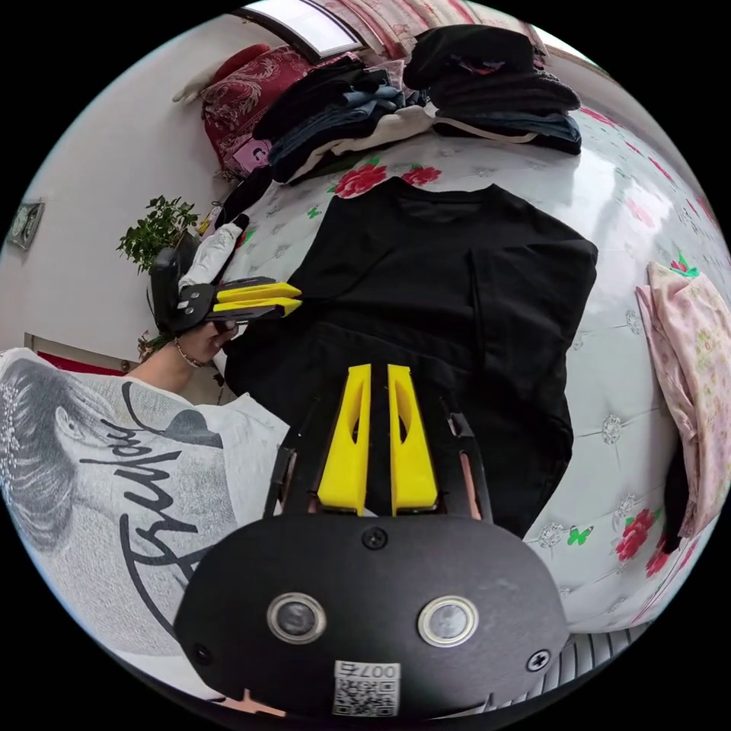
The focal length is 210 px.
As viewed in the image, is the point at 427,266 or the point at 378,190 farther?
the point at 378,190

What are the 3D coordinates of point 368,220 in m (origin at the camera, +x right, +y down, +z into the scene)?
(0.003, -0.296, 0.347)

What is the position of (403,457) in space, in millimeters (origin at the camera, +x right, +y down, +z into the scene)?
(13, 28, 71)

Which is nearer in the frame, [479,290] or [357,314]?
[479,290]

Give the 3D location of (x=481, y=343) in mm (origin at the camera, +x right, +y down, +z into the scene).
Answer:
(126, -36, 215)

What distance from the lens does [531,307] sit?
0.20 metres

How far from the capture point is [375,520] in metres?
0.05

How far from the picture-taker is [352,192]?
399 mm

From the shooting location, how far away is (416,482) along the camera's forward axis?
63mm

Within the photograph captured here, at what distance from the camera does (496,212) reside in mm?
236

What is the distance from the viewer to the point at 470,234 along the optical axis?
9.92 inches

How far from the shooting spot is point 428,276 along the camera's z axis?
268mm

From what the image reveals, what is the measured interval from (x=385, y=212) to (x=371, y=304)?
20.9 cm

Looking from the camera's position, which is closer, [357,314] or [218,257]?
[357,314]

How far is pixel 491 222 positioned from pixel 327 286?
284 mm

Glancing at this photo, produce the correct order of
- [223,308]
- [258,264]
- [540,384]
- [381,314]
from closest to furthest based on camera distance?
[540,384], [223,308], [381,314], [258,264]

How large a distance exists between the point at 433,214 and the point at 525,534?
0.47 metres

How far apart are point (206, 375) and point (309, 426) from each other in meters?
2.10

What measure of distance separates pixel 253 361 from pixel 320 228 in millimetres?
319

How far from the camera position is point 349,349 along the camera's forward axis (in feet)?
1.00

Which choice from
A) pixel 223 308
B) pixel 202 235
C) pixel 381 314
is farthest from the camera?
pixel 202 235

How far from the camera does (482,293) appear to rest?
0.735 feet

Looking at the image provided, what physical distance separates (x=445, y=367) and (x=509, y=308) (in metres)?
0.10
